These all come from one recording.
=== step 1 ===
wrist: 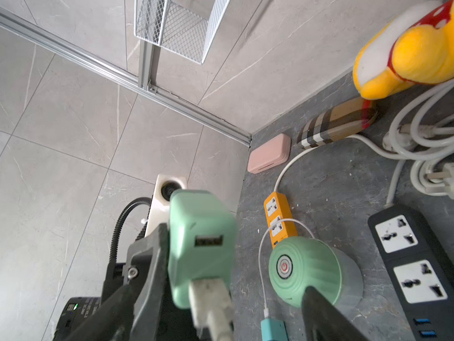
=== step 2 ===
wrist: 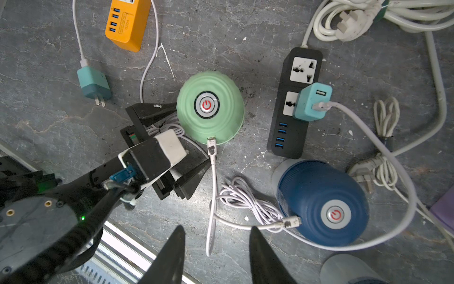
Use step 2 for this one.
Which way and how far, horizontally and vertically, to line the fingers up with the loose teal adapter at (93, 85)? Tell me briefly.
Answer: 219 millimetres left and 47 millimetres up.
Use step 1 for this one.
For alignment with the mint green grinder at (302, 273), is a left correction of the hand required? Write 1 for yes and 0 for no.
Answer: 0
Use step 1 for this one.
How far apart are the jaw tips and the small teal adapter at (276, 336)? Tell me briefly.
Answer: About 346 millimetres from the small teal adapter at (276, 336).
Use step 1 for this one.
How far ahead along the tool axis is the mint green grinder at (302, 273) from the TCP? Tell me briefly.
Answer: About 111 millimetres.
